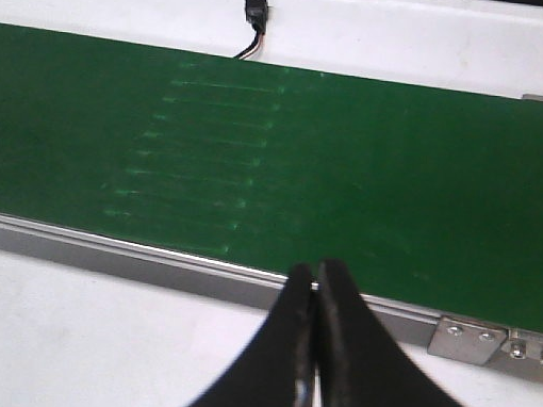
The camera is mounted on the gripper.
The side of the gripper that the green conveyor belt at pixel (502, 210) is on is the right.
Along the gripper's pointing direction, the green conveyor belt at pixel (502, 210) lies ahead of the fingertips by 0.17 m.
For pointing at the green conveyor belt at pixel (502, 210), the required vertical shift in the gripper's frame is down.
